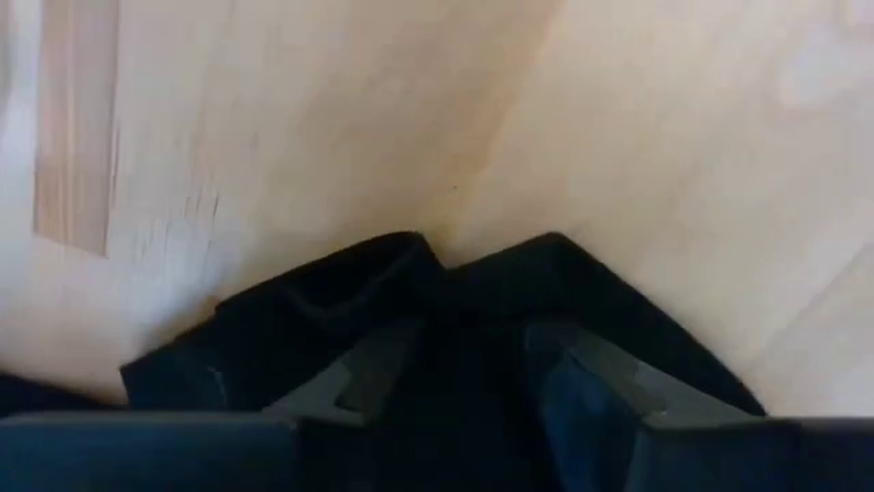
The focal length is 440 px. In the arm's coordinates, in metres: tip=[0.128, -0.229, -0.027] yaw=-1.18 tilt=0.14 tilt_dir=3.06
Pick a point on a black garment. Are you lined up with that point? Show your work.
Black garment: at (410, 306)
Spot straight below the gripper: (480, 327)
Error right in the picture ≈ -0.016 m
Error up in the picture ≈ 0.011 m
Picture right, in the arm's axes = (cos(yaw), sin(yaw)) = (cos(-1.18), sin(-1.18)) = (0.381, -0.925)
Picture up, in the arm's axes = (-sin(yaw), cos(yaw)) = (0.925, 0.381)
Move = error right · picture right + error up · picture up = -0.016 · (0.381, -0.925) + 0.011 · (0.925, 0.381) = (0.004, 0.019) m
New position = tip + move = (0.128, -0.229) + (0.004, 0.019) = (0.132, -0.210) m
Distance to move = √(0.004² + 0.019²) = 0.019 m
Lined up (within 0.02 m)? 0.019 < 0.02, so yes
